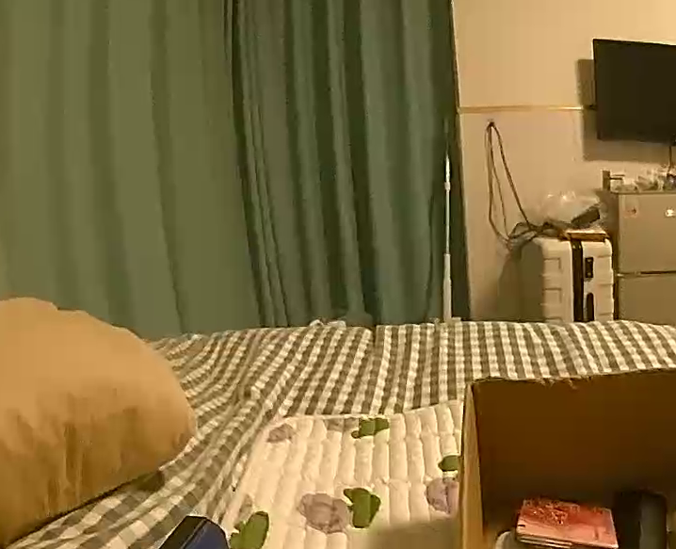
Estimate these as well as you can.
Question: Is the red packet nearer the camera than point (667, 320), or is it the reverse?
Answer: the red packet

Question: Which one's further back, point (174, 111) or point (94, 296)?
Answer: point (174, 111)

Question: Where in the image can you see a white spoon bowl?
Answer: I can't see the white spoon bowl here.

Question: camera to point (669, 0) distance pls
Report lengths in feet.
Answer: roughly 6.6 ft

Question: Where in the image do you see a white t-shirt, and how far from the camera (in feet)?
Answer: The camera can't see the white t-shirt from here.

